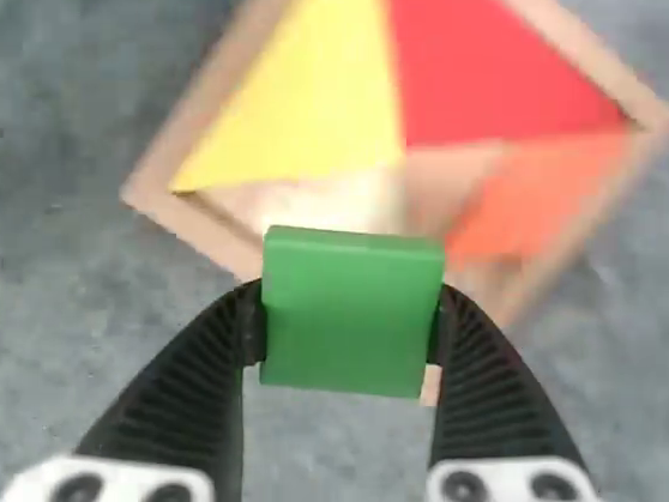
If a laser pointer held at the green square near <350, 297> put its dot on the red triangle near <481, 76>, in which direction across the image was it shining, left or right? right
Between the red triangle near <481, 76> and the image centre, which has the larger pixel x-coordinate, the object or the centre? the object
